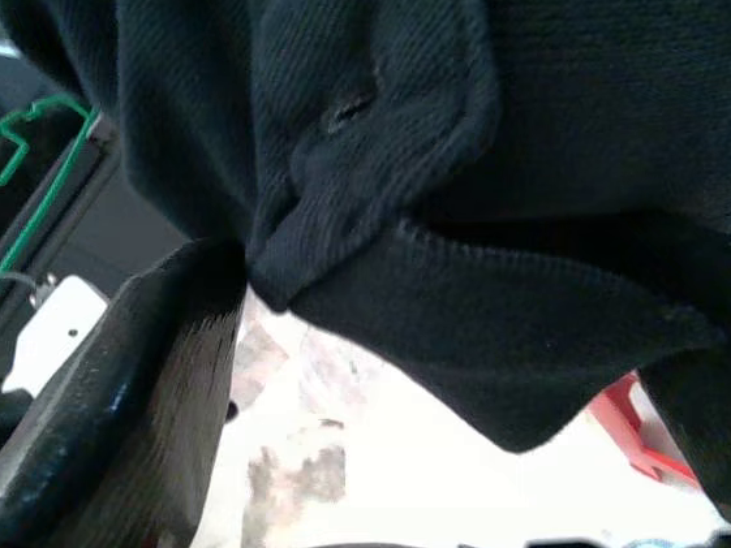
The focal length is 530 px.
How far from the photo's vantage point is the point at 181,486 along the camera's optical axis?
6.8cm

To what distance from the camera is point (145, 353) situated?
6.2 centimetres

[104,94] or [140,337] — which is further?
[104,94]

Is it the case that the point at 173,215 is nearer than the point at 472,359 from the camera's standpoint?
No

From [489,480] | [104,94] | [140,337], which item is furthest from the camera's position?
[489,480]

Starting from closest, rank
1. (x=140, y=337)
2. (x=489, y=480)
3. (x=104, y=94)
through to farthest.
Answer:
(x=140, y=337), (x=104, y=94), (x=489, y=480)

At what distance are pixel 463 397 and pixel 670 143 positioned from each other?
1.80 inches

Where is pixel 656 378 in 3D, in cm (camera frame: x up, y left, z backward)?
(-1.6, -4.5, -8.0)

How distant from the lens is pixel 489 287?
6.0 centimetres

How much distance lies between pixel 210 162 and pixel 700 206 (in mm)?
79

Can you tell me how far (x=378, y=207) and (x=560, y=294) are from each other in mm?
24

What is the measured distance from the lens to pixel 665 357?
0.077m

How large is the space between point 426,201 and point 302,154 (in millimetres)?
20

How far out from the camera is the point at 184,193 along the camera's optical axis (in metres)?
0.096

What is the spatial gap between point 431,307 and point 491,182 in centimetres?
1.8

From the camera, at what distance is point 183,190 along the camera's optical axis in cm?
9.6

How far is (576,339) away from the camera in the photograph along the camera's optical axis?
0.064m

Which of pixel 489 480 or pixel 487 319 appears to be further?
pixel 489 480

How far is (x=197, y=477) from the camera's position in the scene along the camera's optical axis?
7.4 centimetres

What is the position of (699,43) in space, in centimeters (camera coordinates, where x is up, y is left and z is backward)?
(2.7, -3.9, -6.0)

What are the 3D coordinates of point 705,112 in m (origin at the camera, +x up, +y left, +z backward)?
(0.020, -0.043, -0.065)

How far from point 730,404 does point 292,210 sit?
0.062m

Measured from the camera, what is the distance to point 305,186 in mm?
70
